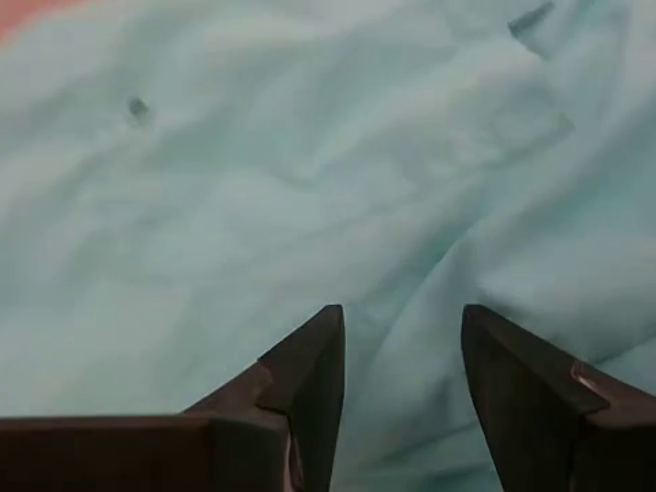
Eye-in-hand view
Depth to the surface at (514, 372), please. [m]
Its depth is about 0.073 m.
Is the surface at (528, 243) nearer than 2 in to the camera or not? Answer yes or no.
No
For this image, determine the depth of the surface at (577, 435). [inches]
2.2 in.
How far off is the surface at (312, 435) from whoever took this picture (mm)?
I'd estimate 70 mm.
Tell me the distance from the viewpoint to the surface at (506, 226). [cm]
The surface at (506, 226) sits about 12.3 cm away.
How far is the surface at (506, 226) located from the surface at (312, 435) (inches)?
Straight line: 3.3 in.
